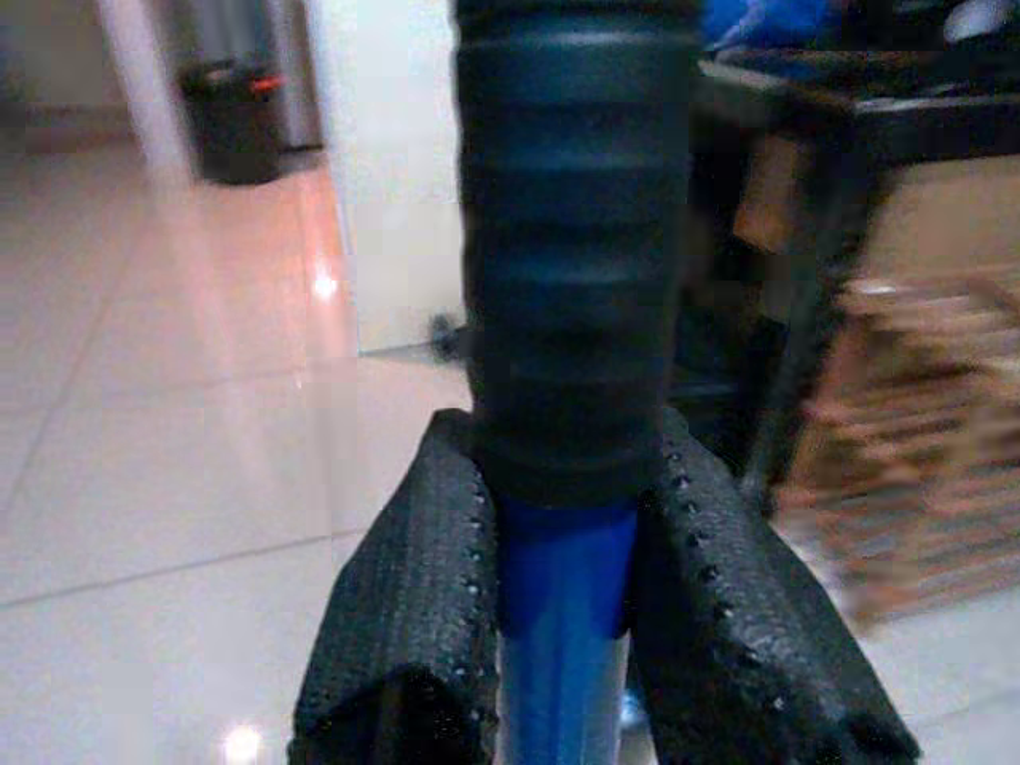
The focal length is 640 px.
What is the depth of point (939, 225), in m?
0.89
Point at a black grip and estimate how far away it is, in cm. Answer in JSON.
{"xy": [571, 88], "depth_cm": 5.8}
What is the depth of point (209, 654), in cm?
86.9
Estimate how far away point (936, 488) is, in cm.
75.9
